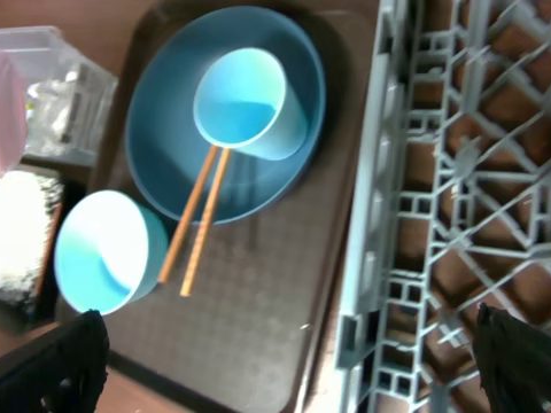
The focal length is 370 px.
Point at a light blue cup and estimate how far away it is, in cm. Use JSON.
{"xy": [248, 114], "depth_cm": 33.1}
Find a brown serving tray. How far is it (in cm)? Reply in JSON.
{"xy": [223, 342], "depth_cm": 34.6}
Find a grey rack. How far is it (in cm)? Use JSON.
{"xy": [419, 56], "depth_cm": 30.2}
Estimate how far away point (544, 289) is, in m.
0.258
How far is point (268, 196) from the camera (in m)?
0.334
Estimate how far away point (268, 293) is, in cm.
33.6
